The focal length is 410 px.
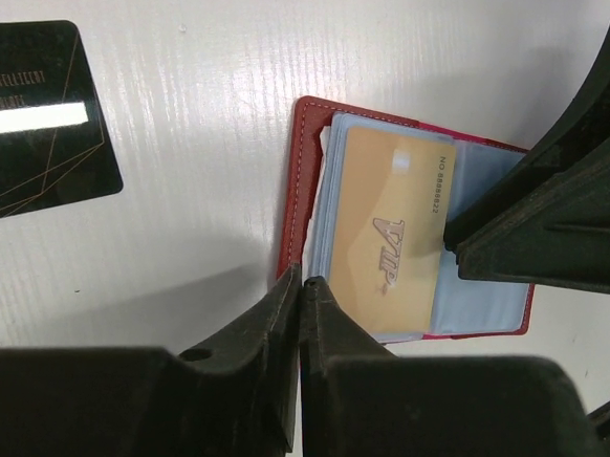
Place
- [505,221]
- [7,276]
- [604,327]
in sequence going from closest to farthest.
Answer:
[7,276] → [505,221] → [604,327]

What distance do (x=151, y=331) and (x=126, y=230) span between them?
38 mm

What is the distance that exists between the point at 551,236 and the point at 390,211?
0.201 feet

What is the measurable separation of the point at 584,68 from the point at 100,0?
246 mm

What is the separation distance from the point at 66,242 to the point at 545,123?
0.236 meters

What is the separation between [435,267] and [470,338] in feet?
0.209

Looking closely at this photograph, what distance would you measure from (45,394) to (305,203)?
0.445ft

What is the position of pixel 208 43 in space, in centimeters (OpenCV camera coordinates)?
(-3.4, -6.4, 14.4)

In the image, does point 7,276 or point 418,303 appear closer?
point 7,276

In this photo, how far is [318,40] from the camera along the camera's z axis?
160 millimetres

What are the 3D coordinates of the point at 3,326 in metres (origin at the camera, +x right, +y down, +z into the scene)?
(-0.095, 0.031, 0.131)

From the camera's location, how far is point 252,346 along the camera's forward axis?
83mm

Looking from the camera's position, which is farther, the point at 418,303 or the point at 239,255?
the point at 418,303

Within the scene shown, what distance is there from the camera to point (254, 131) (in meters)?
0.155

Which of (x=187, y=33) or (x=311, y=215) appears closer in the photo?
(x=187, y=33)

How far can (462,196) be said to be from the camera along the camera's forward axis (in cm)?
18.7

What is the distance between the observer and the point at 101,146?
0.441 ft

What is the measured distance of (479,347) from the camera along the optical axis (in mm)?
226

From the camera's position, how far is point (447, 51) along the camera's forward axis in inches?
7.35

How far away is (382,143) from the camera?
0.166 metres

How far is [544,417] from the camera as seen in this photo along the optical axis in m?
0.029

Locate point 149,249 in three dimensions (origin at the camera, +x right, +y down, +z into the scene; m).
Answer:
(-0.055, 0.008, 0.146)

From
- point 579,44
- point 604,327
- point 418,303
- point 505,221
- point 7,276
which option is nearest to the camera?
point 7,276
